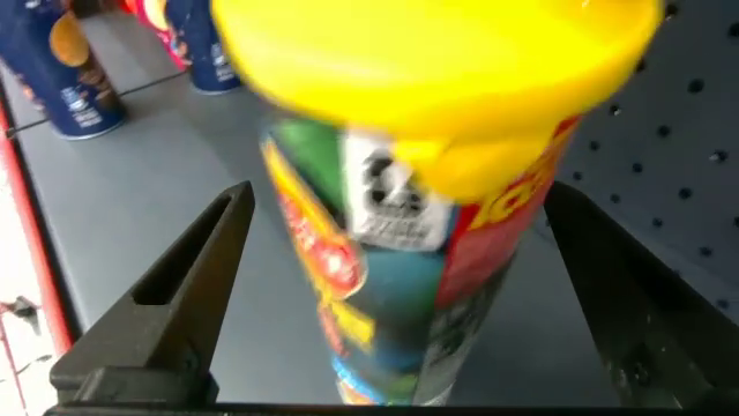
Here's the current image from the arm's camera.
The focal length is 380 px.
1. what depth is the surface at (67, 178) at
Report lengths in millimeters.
328 mm from the camera.
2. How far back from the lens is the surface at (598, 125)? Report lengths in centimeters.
22.6 cm or so.
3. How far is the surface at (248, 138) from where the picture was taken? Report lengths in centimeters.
The depth is 36.8 cm.
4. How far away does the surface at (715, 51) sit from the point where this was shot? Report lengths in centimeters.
Estimated at 17.3 cm.
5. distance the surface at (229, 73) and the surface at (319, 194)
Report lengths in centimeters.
It's about 38.2 cm.
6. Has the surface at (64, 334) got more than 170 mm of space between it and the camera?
yep
